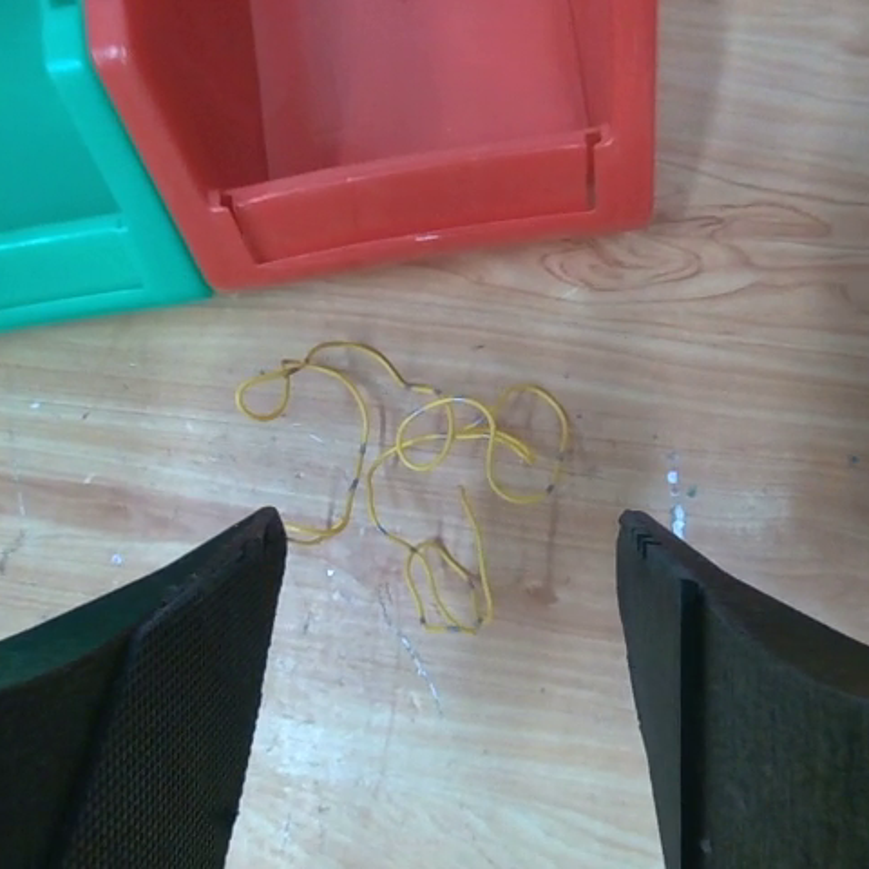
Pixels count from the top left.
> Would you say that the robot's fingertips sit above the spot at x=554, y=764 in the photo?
Yes.
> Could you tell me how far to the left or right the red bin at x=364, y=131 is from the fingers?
From here, 31 millimetres left.
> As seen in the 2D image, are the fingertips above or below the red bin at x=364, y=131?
In the 2D image, the fingertips are below the red bin at x=364, y=131.
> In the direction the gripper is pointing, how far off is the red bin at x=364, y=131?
Around 142 millimetres to go.
